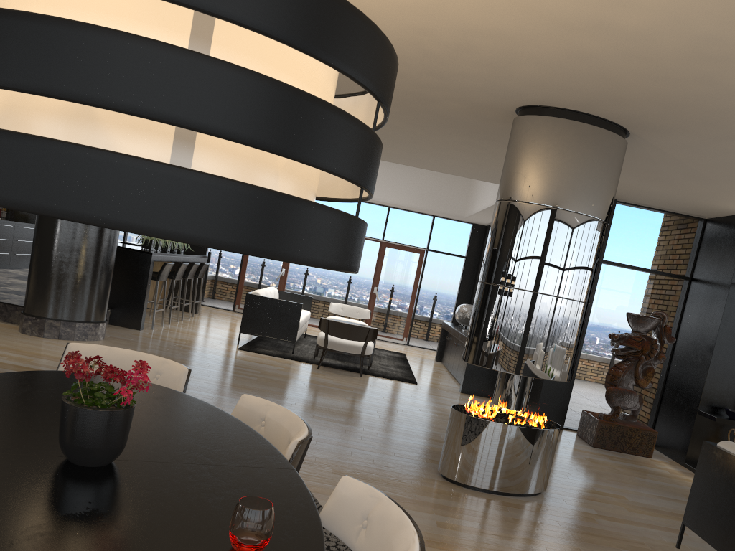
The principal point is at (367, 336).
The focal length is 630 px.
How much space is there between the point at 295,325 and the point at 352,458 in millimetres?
4441

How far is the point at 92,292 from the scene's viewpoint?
23.3 feet

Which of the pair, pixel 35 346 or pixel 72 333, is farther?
pixel 72 333

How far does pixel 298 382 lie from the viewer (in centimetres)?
724

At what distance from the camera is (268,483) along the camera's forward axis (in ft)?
5.96

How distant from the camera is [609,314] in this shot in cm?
748

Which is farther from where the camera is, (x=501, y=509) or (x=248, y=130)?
(x=501, y=509)

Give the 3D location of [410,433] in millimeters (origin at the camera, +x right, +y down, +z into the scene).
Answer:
(396, 906, 5883)

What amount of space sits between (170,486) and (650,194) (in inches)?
246

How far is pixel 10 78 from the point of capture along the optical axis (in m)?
0.53

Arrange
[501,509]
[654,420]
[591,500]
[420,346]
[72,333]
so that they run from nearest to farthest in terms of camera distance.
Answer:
[501,509]
[591,500]
[72,333]
[654,420]
[420,346]

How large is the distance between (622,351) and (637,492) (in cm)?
199

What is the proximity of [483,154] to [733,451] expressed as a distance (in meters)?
3.60

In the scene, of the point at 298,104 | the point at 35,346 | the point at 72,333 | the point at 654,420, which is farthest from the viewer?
the point at 654,420

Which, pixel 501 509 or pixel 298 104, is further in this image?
pixel 501 509

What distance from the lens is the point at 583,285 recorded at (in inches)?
178

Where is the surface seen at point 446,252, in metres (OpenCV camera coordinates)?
(1.64, -1.74, 13.09)

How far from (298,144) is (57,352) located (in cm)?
648

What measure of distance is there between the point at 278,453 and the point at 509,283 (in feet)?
9.09

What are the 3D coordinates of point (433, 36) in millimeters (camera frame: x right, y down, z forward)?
(365, -1646, 3484)

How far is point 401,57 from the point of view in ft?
12.8

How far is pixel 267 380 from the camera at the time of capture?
6978 millimetres

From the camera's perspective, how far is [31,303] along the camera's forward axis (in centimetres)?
684
